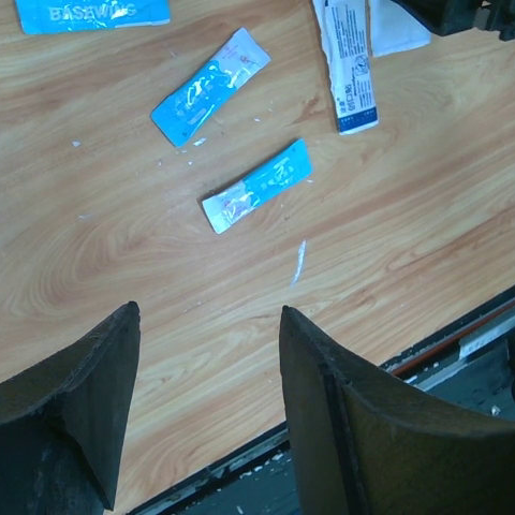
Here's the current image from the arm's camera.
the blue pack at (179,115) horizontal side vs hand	left
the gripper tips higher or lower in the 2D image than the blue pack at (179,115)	lower
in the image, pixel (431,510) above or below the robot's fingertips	below
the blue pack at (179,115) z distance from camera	10.3 in
